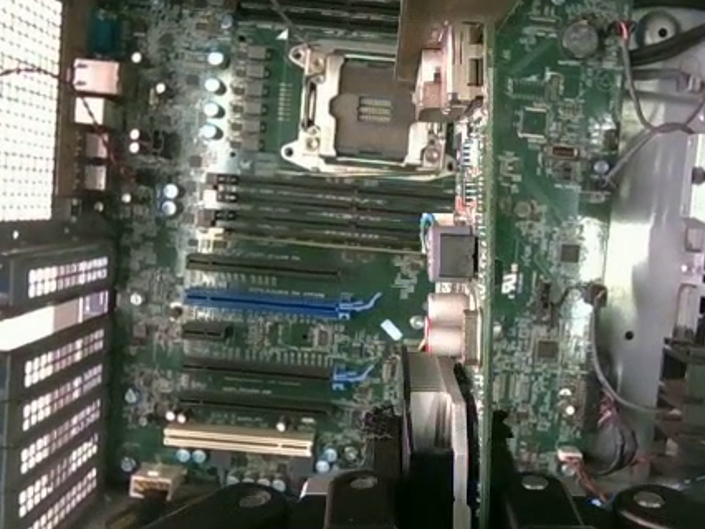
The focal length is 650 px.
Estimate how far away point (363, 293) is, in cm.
38.1
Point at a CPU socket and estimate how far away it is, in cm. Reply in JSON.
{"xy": [358, 131], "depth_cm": 37.4}
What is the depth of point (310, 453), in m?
0.375
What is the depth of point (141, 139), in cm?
37.0
